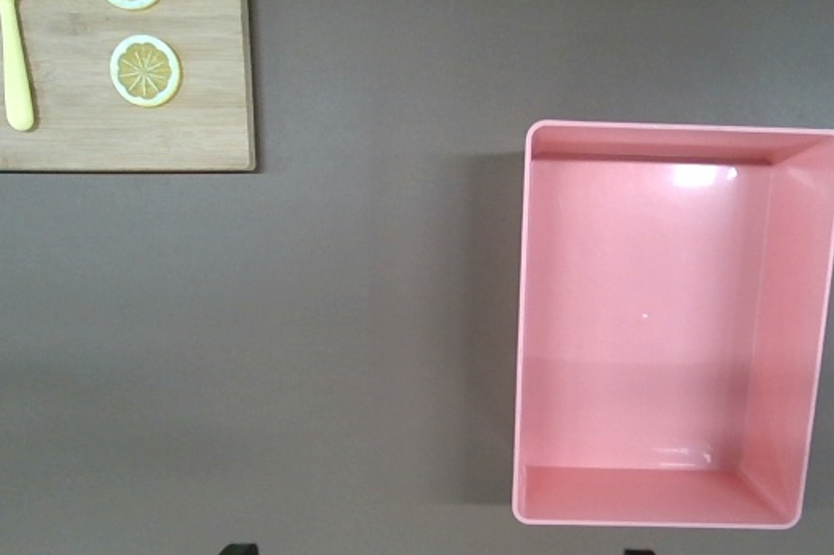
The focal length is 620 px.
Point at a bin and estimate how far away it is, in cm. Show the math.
Position in the image: (673, 501)
Endpoints: (518, 320), (822, 333)
Span in pixels = √((822 − 518)² + (333 − 320)²) = 304 px
Actual span ≈ 25.6 cm
Depth = focal length × actual span / span in pixels = 620 × 25.6 / 304 = 52.2 cm
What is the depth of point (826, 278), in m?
0.478
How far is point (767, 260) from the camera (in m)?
0.567
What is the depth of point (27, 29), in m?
0.525
